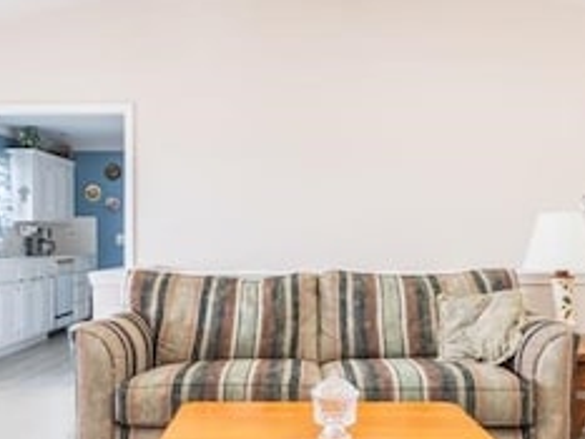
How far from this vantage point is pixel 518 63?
5.01 metres

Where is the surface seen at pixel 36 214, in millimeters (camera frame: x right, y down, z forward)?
(-2808, -40, 7978)

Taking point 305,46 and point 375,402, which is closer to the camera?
point 375,402

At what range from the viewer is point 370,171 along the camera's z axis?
198 inches

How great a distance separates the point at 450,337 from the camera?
329 centimetres

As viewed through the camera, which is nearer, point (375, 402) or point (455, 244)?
point (375, 402)

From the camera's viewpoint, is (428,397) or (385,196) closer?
(428,397)

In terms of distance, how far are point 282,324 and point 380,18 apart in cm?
260

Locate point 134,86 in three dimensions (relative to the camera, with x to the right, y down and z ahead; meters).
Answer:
(-1.09, -0.91, 5.07)

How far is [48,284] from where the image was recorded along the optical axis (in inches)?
300

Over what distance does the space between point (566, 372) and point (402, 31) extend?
295cm

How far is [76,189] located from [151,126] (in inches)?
184

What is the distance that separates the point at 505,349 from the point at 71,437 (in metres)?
2.23

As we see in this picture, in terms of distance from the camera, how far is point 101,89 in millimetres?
5060

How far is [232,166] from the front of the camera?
5039 mm

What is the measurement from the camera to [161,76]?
5074mm

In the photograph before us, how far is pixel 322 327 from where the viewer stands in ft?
11.3

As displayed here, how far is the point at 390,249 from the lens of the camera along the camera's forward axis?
4990 mm

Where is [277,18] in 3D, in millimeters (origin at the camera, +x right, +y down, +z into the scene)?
(-98, -1390, 5093)

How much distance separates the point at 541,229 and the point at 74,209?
6.98 m

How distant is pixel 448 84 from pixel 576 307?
6.20ft
